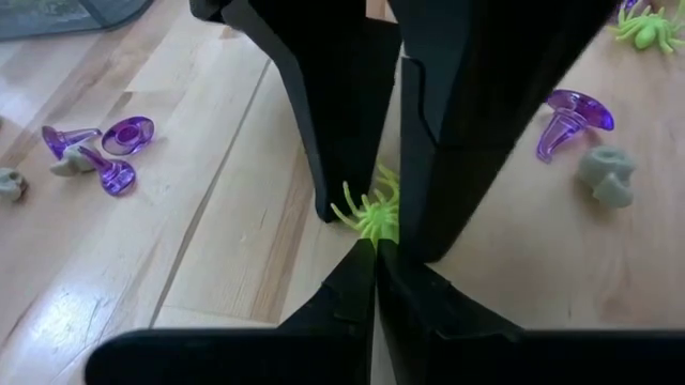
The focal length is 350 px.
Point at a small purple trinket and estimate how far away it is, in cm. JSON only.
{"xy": [130, 134], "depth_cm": 16.1}
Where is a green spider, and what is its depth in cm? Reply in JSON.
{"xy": [655, 28], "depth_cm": 13.7}
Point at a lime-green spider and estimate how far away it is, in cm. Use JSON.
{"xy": [377, 225], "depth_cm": 11.4}
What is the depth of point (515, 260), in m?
0.102
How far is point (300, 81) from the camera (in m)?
0.109
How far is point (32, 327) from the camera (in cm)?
12.3
